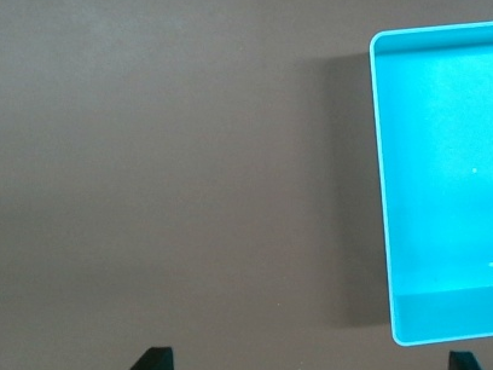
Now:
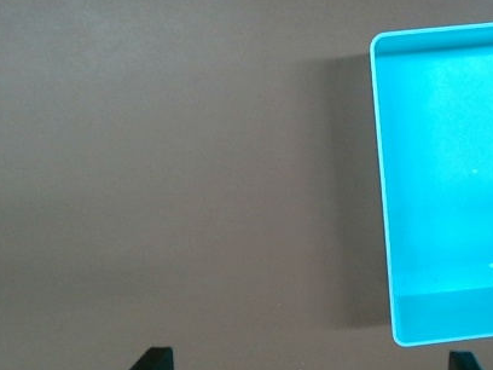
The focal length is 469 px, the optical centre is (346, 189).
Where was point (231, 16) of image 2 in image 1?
[230, 15]
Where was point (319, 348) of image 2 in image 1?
[319, 348]
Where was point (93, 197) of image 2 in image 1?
[92, 196]
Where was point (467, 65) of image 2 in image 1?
[466, 64]
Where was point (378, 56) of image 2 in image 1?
[378, 55]
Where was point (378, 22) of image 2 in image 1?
[378, 21]
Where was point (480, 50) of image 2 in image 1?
[480, 49]
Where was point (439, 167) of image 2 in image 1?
[438, 166]
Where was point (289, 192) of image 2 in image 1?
[288, 192]
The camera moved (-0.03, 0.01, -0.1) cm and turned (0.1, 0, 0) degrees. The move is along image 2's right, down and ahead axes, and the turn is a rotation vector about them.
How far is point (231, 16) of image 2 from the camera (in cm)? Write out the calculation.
Match in image 1: (230, 15)
Lens distortion: small
Without the rotation = (230, 15) rotated by (-0.1, 0, 0) degrees = (230, 16)
Parallax in x = 230 - 231 = -1 px, too small to triangulate
Depth by eye ≈ 51.9 cm
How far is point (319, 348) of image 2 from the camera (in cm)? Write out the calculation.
Match in image 1: (319, 348)
Lens distortion: small
Without the rotation = (319, 348) rotated by (-0.1, 0, 0) degrees = (319, 349)
Parallax in y = 349 - 348 = 1 px, too small to triangulate
Depth by eye ≈ 60.5 cm
